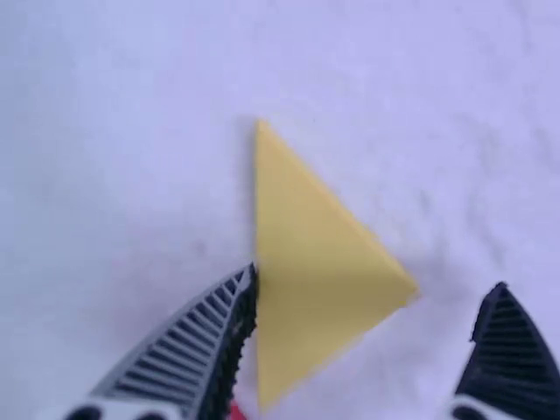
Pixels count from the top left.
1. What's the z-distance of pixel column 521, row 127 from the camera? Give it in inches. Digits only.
4.2
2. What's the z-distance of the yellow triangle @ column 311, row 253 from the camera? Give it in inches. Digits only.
4.6
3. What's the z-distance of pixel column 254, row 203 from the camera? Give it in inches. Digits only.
4.7
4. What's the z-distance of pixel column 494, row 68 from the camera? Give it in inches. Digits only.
4.0
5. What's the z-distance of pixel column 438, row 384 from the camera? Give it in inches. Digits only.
5.3
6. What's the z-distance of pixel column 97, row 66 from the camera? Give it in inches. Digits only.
4.4
